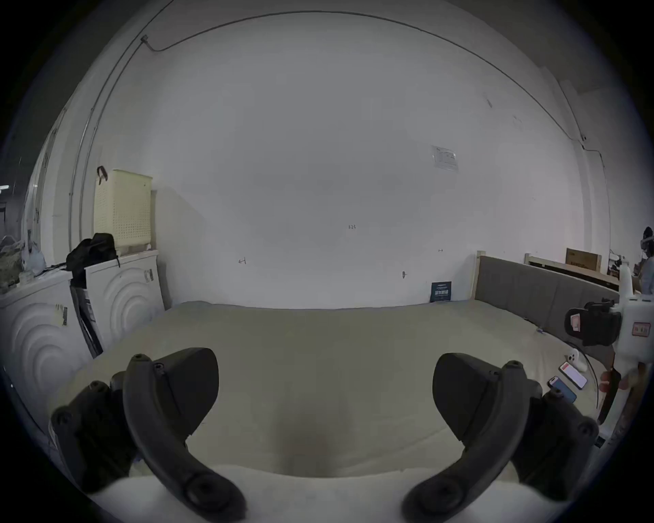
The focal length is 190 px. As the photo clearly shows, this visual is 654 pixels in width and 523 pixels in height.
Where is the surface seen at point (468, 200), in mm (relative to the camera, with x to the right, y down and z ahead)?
(1004, -446, 1098)

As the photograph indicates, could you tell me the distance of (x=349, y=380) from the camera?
50.2 centimetres

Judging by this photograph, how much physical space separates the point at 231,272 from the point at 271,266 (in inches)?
10.32

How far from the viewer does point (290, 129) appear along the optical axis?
0.96 m

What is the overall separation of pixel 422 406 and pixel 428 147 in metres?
1.38

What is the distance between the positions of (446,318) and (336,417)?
78.7 centimetres

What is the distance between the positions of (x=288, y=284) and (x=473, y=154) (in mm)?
1648

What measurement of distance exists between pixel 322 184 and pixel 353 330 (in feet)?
2.57

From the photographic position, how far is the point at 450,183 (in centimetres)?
107.3

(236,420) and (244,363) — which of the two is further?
(244,363)

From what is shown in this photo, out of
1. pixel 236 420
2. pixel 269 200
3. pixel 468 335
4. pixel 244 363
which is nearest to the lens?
pixel 236 420

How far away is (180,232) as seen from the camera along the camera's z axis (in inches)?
39.88

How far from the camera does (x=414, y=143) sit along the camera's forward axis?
1018 mm

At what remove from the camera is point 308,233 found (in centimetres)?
106.8

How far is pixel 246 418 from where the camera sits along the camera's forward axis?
1.109 feet

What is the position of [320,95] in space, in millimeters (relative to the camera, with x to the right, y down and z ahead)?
(-48, -1059, 925)

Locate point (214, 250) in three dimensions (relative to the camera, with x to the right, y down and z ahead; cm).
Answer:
(-69.1, -7.1, 104.8)

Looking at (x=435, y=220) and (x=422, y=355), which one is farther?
(x=435, y=220)

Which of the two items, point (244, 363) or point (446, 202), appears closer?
point (244, 363)

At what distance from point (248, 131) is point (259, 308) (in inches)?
42.53

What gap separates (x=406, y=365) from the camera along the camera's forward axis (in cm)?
55.0

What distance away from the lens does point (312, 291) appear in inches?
44.13

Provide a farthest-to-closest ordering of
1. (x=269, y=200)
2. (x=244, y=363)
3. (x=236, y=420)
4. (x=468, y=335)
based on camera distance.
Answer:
(x=269, y=200) > (x=468, y=335) > (x=244, y=363) > (x=236, y=420)
